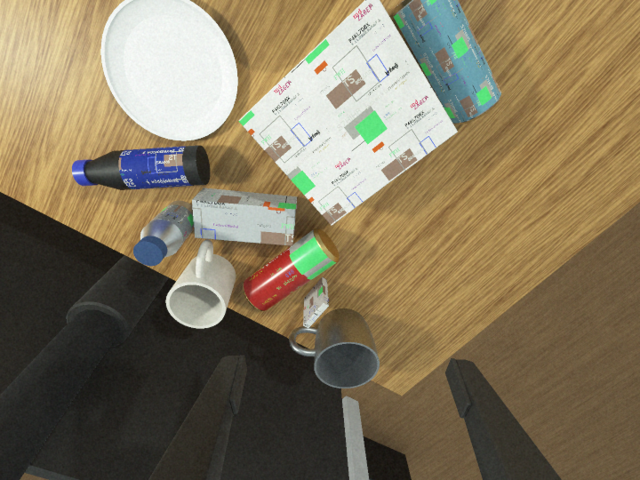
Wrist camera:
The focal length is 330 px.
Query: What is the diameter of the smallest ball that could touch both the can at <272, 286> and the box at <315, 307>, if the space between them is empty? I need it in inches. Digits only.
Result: 0.9
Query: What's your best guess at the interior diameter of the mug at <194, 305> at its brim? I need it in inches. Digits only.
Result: 2.6
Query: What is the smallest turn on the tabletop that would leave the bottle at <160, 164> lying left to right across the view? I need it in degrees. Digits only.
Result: 3
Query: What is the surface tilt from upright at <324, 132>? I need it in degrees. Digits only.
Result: 90
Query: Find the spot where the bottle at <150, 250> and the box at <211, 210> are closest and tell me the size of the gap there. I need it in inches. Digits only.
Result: 0.3
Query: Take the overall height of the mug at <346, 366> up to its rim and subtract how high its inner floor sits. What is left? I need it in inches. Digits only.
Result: 3.0
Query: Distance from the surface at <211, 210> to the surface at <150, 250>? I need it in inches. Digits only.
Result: 3.1
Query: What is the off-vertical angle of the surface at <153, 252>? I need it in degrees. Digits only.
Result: 90
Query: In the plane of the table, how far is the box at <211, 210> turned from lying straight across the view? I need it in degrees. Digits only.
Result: 6
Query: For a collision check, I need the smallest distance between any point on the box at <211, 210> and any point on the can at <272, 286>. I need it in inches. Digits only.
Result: 0.3
